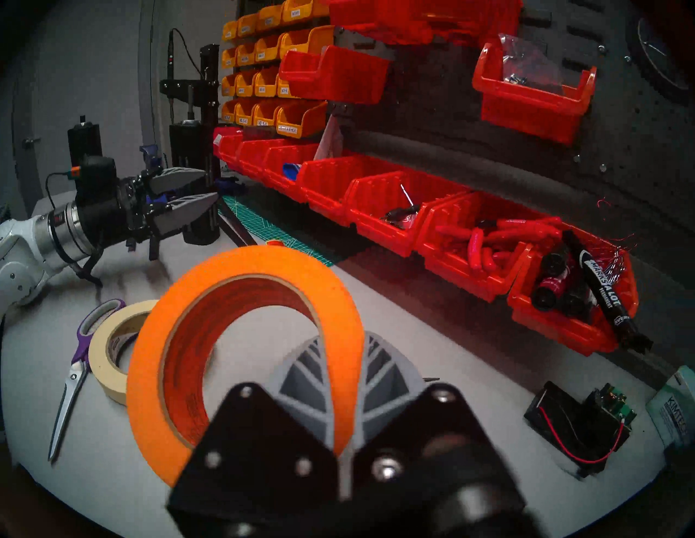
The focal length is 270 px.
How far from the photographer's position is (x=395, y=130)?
1.510ft

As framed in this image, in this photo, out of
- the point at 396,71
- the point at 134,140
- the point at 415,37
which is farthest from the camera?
the point at 134,140

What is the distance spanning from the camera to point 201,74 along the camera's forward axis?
608 millimetres

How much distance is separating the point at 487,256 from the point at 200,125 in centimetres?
41.8

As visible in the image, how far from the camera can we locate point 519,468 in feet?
0.647

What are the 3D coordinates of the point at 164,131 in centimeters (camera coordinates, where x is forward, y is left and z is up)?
(181.1, 141.1, 106.5)

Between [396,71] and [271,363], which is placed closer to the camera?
[271,363]

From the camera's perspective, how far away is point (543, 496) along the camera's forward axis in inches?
6.77

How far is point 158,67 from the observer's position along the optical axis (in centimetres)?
157.6

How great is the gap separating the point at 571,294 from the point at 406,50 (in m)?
0.441

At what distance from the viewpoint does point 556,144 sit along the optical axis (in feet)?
0.990

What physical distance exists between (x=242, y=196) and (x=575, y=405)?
75.7 cm

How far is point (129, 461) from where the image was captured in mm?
160

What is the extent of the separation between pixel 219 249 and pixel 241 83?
493 mm

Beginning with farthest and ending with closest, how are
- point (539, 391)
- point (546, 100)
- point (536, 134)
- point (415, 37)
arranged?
1. point (415, 37)
2. point (539, 391)
3. point (536, 134)
4. point (546, 100)

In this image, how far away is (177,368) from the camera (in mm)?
114

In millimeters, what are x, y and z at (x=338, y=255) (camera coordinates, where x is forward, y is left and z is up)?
(474, 15, 24)

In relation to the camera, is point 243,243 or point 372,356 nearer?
point 372,356

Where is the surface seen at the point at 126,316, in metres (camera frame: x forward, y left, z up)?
(0.241, 0.226, -0.049)

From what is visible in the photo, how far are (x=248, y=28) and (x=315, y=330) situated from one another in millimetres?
716

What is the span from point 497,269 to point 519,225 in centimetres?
5.3

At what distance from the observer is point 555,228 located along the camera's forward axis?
217 mm

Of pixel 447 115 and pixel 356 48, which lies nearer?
pixel 447 115
